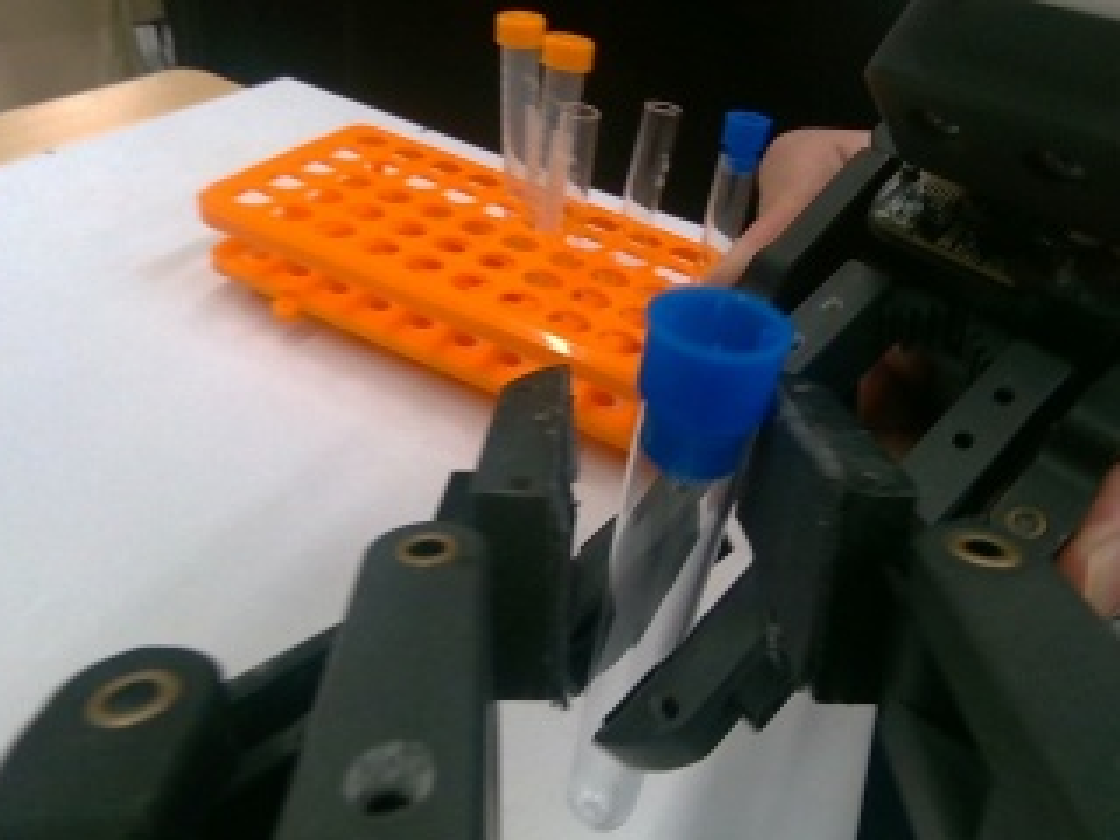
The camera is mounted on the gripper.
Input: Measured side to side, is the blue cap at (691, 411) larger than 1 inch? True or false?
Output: false
